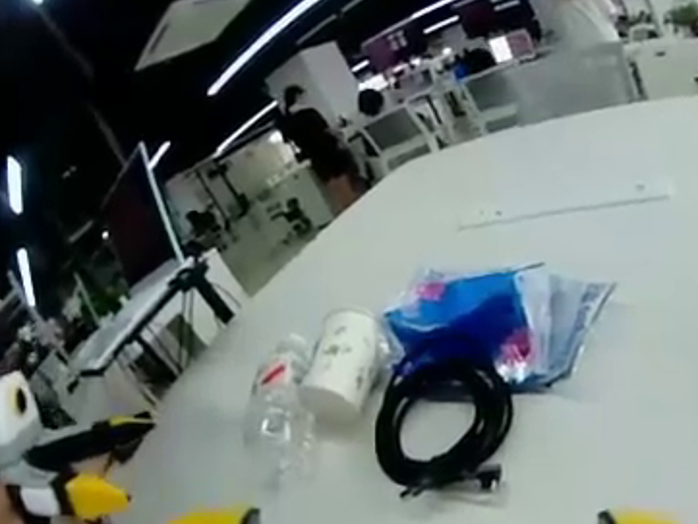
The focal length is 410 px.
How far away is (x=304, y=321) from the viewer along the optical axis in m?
0.567

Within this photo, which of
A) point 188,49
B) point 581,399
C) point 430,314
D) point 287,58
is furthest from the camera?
point 287,58

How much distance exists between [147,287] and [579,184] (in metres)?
0.809

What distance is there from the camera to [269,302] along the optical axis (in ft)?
2.418

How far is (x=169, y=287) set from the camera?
661 mm

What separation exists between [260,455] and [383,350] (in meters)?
0.161

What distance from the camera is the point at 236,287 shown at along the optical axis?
2.216 meters

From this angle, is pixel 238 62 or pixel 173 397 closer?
pixel 173 397

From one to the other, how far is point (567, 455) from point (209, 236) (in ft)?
19.327

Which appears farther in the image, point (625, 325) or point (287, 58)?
point (287, 58)

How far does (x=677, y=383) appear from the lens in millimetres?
177

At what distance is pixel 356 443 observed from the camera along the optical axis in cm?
29.7

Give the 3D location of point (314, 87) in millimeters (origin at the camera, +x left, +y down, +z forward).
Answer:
(567, -2470, 5375)

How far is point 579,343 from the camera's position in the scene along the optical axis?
9.06 inches

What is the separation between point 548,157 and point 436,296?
18.61 inches

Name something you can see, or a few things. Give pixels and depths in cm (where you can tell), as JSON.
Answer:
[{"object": "clear plastic bottle", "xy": [275, 416]}, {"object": "black coiled cable", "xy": [441, 426]}, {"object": "blue plastic bag", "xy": [488, 316], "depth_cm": 28.2}, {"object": "white paper cup", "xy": [343, 362], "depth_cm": 31.4}, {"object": "thin pale strip", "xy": [565, 203], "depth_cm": 46.4}]

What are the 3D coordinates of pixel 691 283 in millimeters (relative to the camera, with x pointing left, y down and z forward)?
(-265, 4, 236)

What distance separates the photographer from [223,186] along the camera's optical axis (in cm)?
559.9
